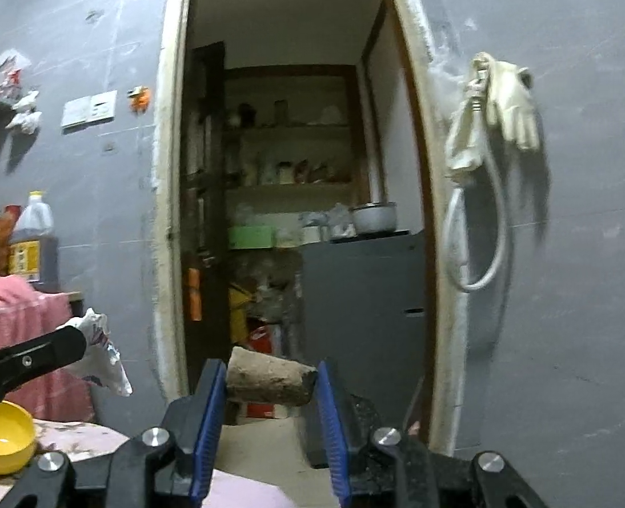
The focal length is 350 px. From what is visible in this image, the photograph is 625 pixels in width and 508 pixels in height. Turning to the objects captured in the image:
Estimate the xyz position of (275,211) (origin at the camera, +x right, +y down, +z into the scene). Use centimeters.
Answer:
(-22.6, -26.0, 213.6)

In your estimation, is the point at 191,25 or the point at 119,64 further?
the point at 191,25

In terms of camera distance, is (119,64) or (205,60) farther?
(205,60)

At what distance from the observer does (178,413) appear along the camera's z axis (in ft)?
0.273

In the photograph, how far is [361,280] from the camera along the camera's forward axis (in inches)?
46.69

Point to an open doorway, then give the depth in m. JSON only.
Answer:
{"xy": [292, 206], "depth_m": 2.147}

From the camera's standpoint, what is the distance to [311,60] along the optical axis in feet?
6.799

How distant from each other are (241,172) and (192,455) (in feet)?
6.916

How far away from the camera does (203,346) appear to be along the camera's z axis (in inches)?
61.51

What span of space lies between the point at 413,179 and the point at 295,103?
1066 mm

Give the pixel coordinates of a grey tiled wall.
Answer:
[618,263]

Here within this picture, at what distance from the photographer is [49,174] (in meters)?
0.749

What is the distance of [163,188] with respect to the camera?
2.594ft

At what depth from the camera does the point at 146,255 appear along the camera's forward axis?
0.775 m

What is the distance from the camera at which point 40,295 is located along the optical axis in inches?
22.06

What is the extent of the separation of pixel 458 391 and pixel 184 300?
75.8 cm

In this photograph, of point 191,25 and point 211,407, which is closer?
point 211,407

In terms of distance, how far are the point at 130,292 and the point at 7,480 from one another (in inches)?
21.73

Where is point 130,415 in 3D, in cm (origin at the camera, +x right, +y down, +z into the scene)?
(-46.0, 41.1, 74.3)
